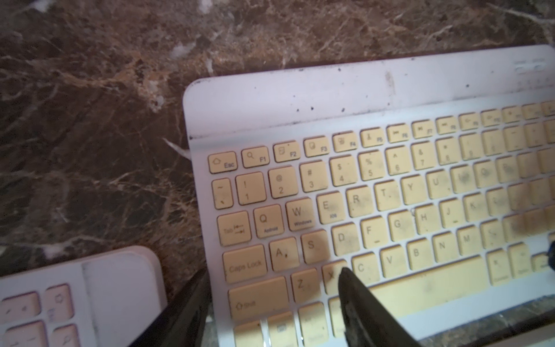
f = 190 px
The camera sees pixel x=398, y=145 at a depth of 11.2 cm.
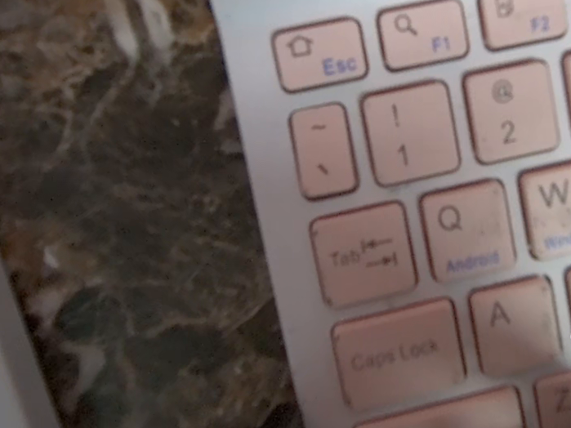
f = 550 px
The camera sees pixel x=508, y=146 at a depth of 8.3 cm.
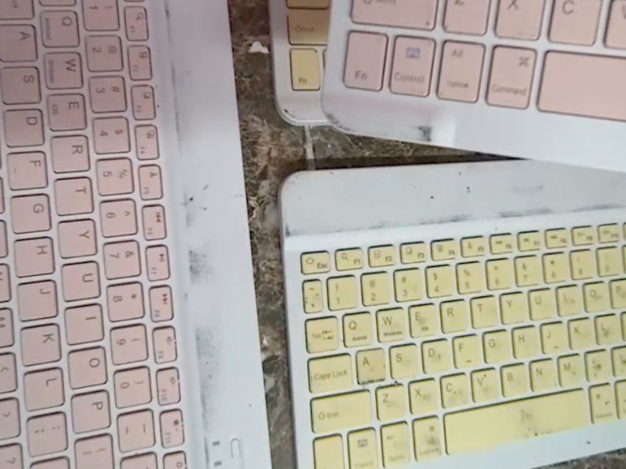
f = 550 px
The camera sees pixel x=250, y=203 at a depth of 25.8 cm.
